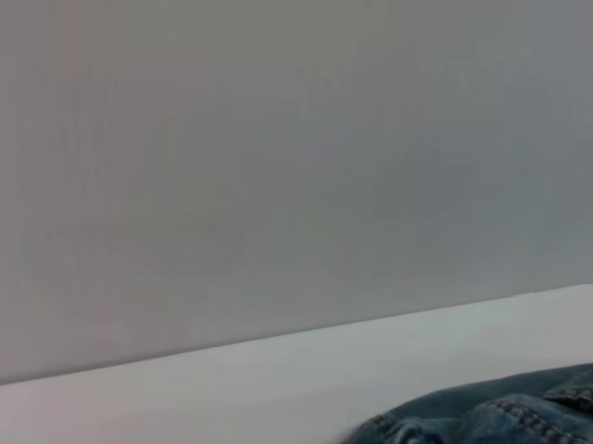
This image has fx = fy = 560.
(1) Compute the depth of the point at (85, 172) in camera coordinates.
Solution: 250 mm.
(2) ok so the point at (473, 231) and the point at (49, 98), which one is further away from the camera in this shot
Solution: The point at (473, 231).
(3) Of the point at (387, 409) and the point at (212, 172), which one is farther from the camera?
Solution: The point at (387, 409).
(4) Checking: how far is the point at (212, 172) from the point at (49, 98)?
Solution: 77 mm.
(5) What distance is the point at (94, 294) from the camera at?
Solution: 291 mm.
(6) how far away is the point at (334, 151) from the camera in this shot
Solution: 286 mm.
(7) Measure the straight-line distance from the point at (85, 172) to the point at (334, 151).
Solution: 119 mm.
